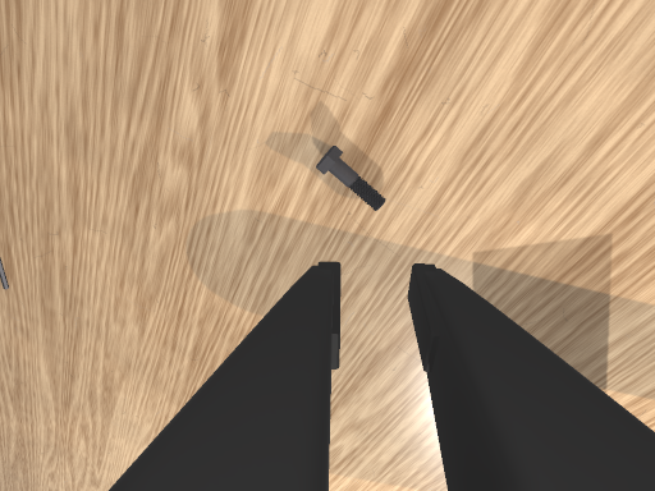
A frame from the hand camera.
Q1. In this wrist-cam shot, is the point at (155, 108) right of the fingers? True or false?
A1. false

Q2. How far apart sideways are the gripper tips and the bolt at (349, 178), and in what direction? Answer in cm.
A2. 0.5 centimetres to the left

Q3. Looking at the gripper, is the point at (201, 336) off to its left or its right?
A3. left

